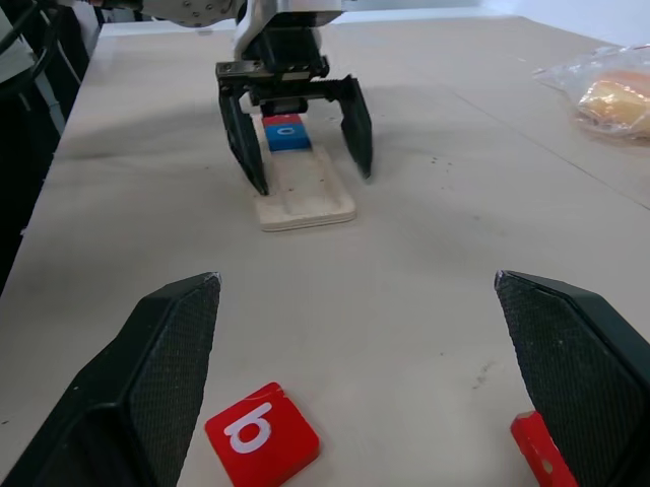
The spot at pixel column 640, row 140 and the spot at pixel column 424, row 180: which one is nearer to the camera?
The spot at pixel column 424, row 180.
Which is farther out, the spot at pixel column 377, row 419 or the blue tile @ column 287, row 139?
The blue tile @ column 287, row 139.
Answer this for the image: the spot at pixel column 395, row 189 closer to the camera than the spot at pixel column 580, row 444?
Nope.
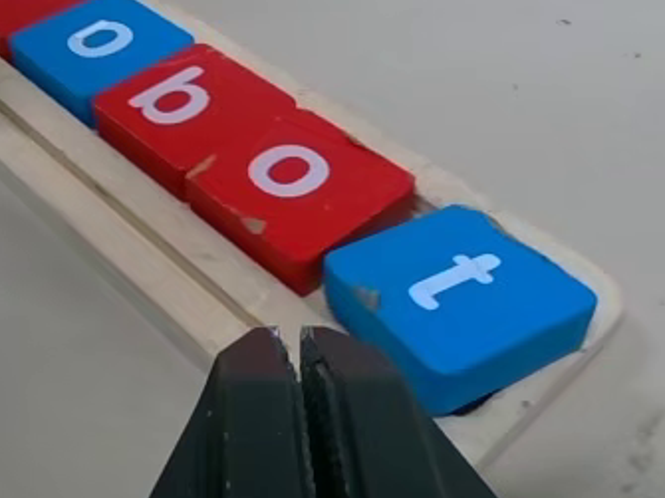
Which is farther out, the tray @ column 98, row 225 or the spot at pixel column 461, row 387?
The tray @ column 98, row 225.
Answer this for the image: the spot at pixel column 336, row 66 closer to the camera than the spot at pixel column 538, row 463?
Nope.
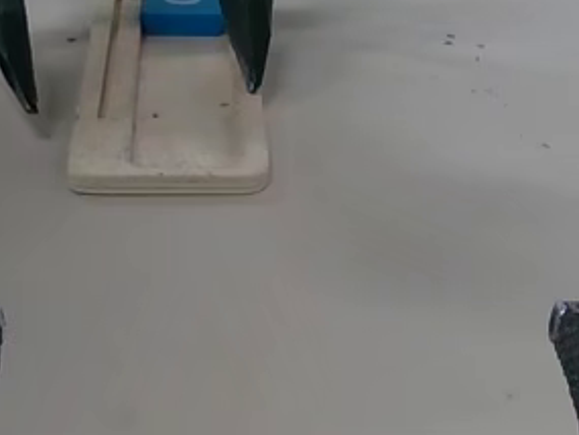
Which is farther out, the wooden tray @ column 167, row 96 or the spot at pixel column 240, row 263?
The wooden tray @ column 167, row 96.
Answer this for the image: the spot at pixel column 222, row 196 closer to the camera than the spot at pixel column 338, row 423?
Nope.
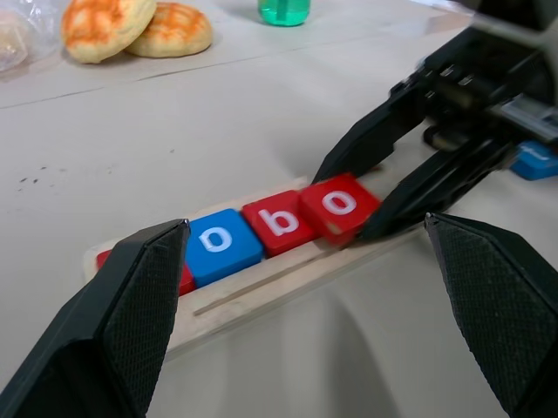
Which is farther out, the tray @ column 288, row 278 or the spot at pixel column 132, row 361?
The tray @ column 288, row 278.
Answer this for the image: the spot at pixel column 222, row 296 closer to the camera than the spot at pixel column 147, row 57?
Yep.
